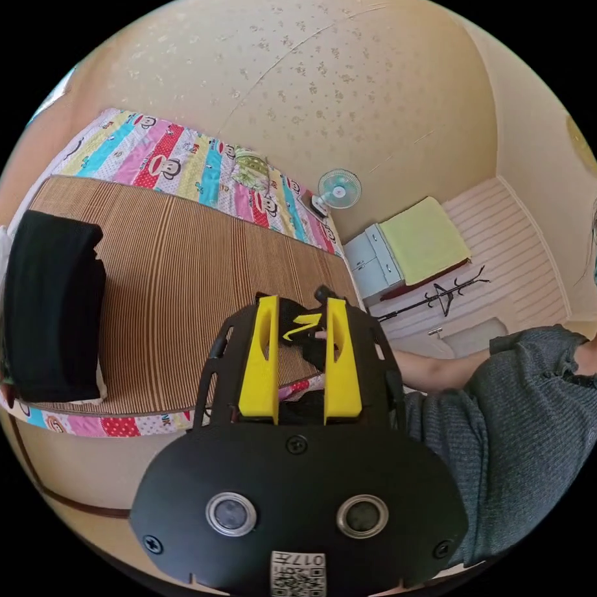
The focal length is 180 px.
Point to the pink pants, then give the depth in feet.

I can't tell, because I don't see any pink pants.

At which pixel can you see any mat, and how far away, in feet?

(x=187, y=270), 1.8 feet

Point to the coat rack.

(x=445, y=293)

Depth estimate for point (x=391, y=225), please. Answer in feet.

7.0 feet.

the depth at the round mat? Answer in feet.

This photo doesn't show any round mat.

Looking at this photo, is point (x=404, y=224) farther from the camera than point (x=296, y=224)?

Yes.

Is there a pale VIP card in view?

No.

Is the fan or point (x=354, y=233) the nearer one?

The fan.

